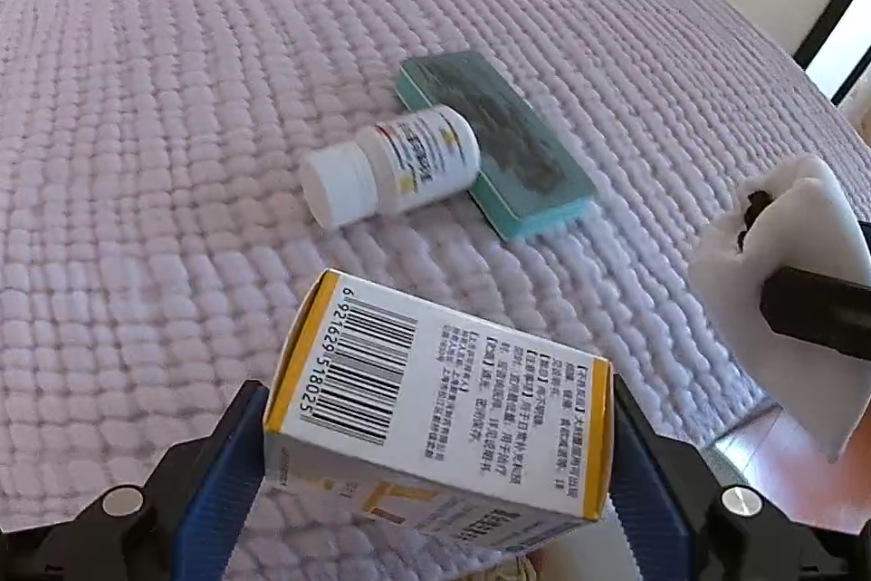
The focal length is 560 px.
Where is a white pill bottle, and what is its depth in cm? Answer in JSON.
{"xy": [405, 162], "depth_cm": 17.9}
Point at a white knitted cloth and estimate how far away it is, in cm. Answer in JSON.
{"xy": [33, 236], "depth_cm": 16.4}
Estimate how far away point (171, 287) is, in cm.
16.6
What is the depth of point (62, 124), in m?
0.192
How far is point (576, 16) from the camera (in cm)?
31.6
